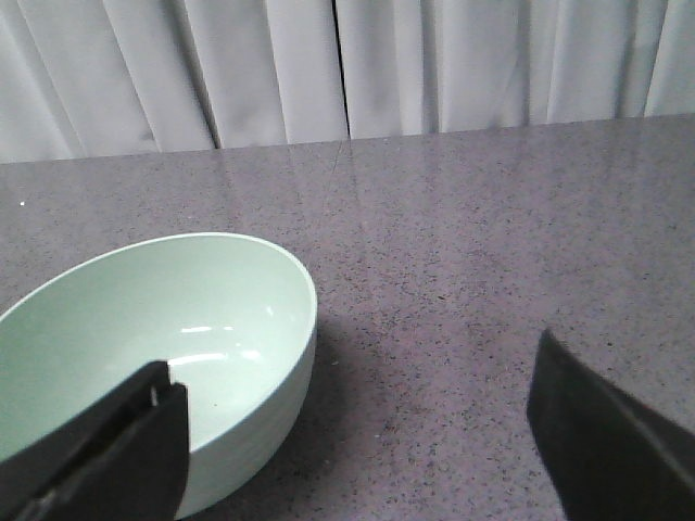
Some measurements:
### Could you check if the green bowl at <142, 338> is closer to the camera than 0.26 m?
No.

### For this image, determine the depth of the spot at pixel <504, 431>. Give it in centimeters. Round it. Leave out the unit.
33

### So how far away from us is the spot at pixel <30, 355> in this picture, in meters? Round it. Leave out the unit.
0.34

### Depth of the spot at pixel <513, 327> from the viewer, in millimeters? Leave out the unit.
408

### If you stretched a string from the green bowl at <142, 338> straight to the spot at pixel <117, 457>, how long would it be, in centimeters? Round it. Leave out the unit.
32

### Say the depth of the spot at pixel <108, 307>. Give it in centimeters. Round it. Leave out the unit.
38

